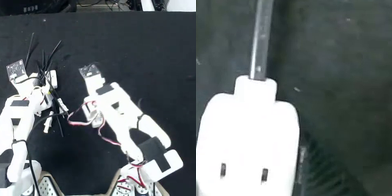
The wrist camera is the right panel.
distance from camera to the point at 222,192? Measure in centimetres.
The depth is 11.4 centimetres.

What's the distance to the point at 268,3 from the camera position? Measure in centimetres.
The camera is 10.7 centimetres from the point at 268,3.

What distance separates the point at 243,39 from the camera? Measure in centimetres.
The depth is 11.7 centimetres.

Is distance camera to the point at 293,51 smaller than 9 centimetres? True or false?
false

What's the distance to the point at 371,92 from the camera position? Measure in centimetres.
Somewhere near 12.7 centimetres.

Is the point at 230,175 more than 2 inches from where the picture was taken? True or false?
true

